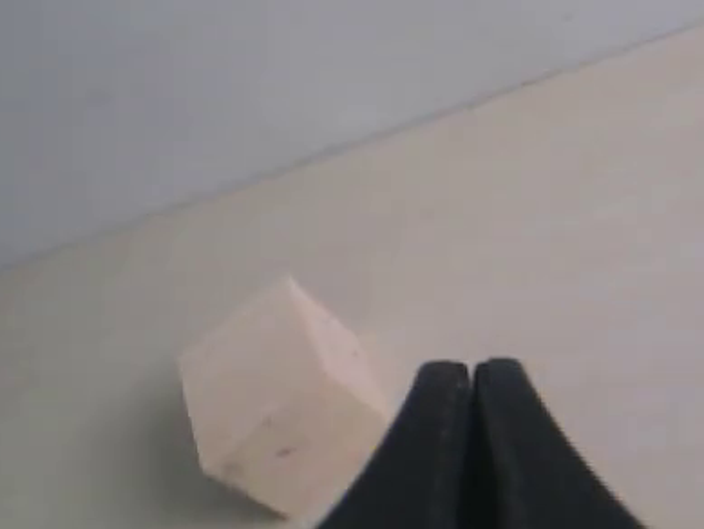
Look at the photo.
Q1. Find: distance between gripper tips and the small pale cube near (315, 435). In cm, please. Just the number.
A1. 38.6

